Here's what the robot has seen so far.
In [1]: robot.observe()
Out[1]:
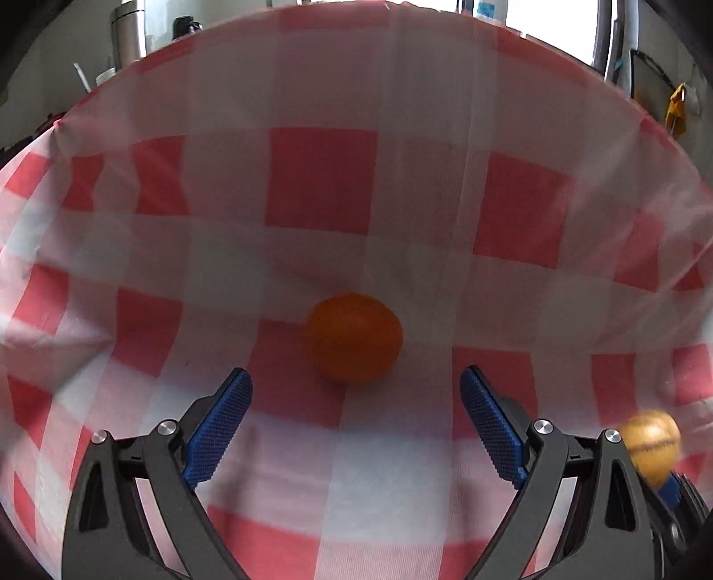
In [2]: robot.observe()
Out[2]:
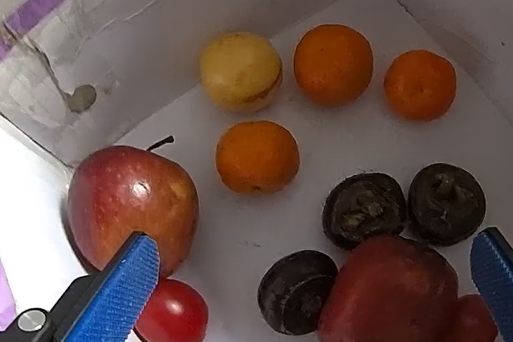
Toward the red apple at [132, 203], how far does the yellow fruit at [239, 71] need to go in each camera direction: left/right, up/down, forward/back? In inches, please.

left 2.0 inches, down 2.9 inches and back 2.0 inches

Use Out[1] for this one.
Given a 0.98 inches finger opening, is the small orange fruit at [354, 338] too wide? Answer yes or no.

yes

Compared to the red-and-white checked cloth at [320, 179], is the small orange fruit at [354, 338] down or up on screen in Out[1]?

down

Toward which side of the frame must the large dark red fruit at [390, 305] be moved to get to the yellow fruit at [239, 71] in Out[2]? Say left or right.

left

